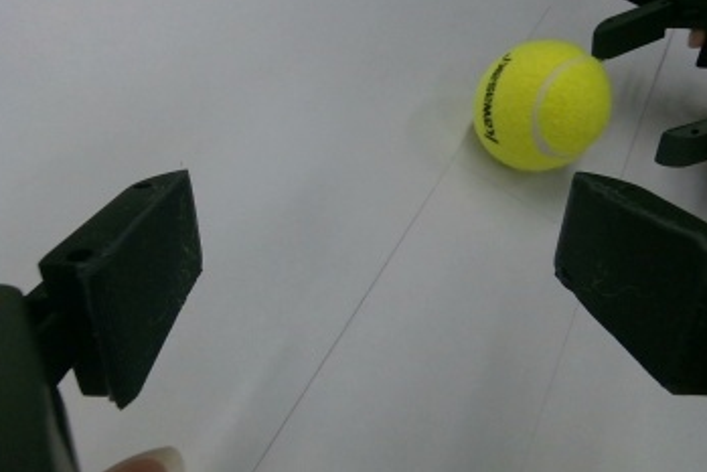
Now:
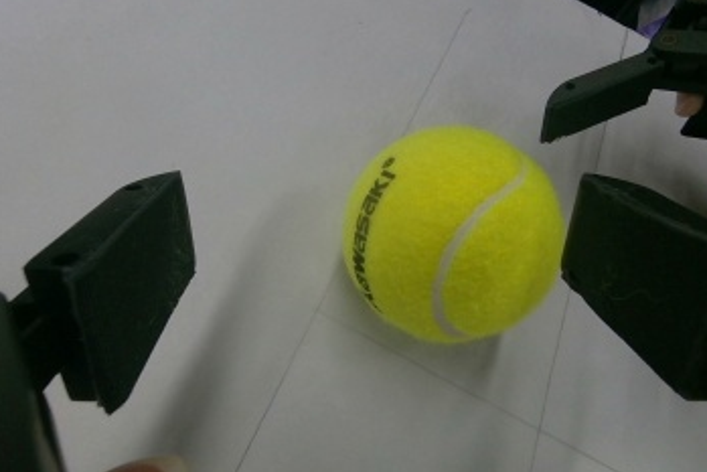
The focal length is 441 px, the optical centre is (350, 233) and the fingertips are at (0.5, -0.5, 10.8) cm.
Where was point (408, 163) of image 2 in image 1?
[518, 53]
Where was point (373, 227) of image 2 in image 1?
[498, 86]
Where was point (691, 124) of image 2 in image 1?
[702, 57]
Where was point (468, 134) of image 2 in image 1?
[553, 42]
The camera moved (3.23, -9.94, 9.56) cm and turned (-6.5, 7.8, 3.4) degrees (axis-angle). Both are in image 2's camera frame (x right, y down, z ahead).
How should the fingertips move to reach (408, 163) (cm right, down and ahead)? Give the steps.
Same point in image 1: (518, 53)
Lens distortion: small
Corrected for the turn = (518, 53) rotated by (6.5, -7.8, -3.4) degrees = (447, -8)
Shift in y = -8 - 163 = -171 px
Pixels from centre = -8 - 233 = -241 px
Depth = (focal length * move down - pixels from centre * move ahead) / shift = (441 * (-9.94) - (-241) * 9.56) / (-171) = (-4383.54 - (-2303.96)) / (-171) = -2079.58 / (-171) = 12.2 cm
Right of the camera = (x - centre x) * depth / focal length = (408 - 350) * 12.2 / 441 = 1.6 cm
Down from the camera = (y - centre y) * depth / focal length = (163 - 233) * 12.2 / 441 = -1.9 cm
Offset = (right, down, depth) - fingertips = (1.6, -1.9, 12.2) - (0.5, -0.5, 10.8) = (1.1, -1.4, 1.4) cm
Between the fingers? no
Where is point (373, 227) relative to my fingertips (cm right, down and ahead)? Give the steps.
Same point in image 1: (498, 86)
Lens distortion: small
Corrected for the turn = (498, 86) rotated by (6.5, -7.8, -3.4) degrees = (428, 27)
Shift in y = 27 - 227 = -200 px
Pixels from centre = 27 - 233 = -206 px
Depth = (focal length * move down - pixels from centre * move ahead) / shift = (441 * (-9.94) - (-206) * 9.56) / (-200) = (-4383.54 - (-1969.36)) / (-200) = -2414.18 / (-200) = 12.1 cm
Right of the camera = (x - centre x) * depth / focal length = (373 - 350) * 12.1 / 441 = 0.6 cm
Down from the camera = (y - centre y) * depth / focal length = (227 - 233) * 12.1 / 441 = -0.2 cm
Offset = (right, down, depth) - fingertips = (0.6, -0.2, 12.1) - (0.5, -0.5, 10.8) = (0.1, 0.3, 1.3) cm
Between the fingers? maybe
